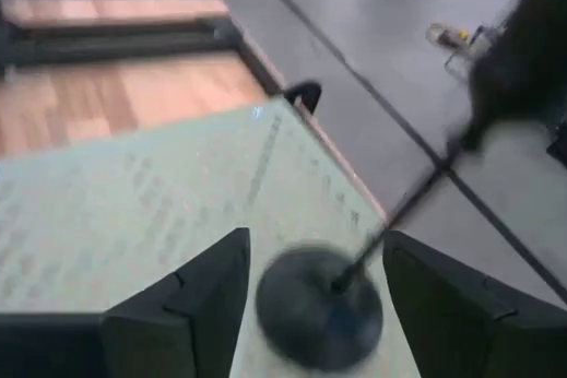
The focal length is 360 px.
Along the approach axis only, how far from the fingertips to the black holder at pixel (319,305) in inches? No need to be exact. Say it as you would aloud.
two inches
